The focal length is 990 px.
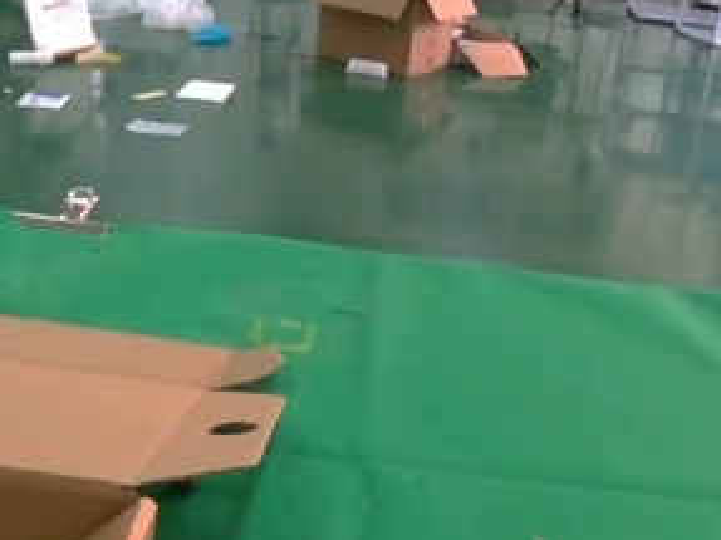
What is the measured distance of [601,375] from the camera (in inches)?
24.30

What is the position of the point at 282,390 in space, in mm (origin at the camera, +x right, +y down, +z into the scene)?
(-45, 69, 564)

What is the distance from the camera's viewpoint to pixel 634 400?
0.591 m

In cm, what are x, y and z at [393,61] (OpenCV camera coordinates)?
(13.7, -88.5, 420.1)

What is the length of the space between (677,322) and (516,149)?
2899 mm

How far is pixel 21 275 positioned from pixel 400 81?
3617mm

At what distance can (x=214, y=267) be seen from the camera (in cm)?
70.3

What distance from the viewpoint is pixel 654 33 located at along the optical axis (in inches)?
206.31

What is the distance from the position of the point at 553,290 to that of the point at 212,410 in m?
0.315

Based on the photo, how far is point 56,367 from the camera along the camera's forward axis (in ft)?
1.827

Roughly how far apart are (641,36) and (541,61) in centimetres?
86.1

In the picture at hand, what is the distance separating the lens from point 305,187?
3.009 metres

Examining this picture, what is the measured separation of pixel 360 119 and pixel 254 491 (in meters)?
3.260

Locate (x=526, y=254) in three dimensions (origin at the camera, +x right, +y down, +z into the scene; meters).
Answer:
(0.461, -0.041, 2.757)

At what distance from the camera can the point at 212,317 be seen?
25.06 inches

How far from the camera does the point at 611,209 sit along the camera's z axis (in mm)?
3147

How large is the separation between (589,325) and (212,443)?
329mm

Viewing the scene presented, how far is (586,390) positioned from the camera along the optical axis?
599 millimetres
